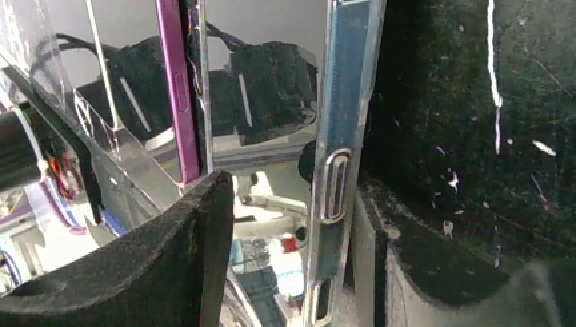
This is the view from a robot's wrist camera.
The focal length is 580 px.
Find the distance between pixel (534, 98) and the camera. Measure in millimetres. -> about 101 millimetres
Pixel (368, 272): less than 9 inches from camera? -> yep
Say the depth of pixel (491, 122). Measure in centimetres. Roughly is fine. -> about 11 centimetres
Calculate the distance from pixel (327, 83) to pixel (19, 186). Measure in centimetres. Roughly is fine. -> about 42 centimetres
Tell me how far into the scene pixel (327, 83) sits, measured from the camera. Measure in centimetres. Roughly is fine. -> about 12 centimetres
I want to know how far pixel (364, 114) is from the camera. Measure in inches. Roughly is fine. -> about 5 inches
